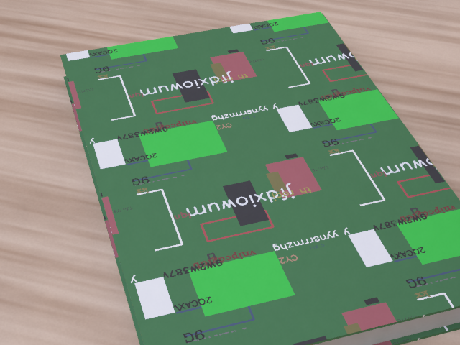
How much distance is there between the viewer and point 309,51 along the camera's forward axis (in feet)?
1.29

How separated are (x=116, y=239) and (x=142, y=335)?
0.04 m

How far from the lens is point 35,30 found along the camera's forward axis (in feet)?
1.41

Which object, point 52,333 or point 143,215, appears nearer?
point 52,333

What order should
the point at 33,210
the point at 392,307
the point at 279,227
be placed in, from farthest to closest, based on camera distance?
the point at 33,210 → the point at 279,227 → the point at 392,307

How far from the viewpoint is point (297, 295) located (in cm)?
28.7

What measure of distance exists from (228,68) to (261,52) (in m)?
0.02

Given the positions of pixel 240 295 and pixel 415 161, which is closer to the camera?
pixel 240 295

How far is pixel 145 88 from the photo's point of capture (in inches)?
14.66

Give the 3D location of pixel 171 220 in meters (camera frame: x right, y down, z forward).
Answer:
(-0.021, 0.017, 0.313)

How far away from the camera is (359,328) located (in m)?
0.28

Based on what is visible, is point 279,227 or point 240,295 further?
point 279,227

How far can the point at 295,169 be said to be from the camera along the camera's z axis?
13.13 inches

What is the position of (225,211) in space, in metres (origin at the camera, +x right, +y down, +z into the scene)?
(-0.002, 0.014, 0.316)

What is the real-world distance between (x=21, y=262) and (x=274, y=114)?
11.6 cm

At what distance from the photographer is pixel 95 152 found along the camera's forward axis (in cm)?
34.1

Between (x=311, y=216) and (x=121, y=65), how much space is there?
0.398ft

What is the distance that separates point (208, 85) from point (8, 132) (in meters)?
0.09

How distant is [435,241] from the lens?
0.30 metres

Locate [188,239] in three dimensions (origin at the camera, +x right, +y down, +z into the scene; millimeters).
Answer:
(-14, 23, 306)

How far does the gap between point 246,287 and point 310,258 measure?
0.03 metres

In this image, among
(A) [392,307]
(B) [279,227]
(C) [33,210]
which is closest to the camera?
(A) [392,307]

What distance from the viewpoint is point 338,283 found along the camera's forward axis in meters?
0.29
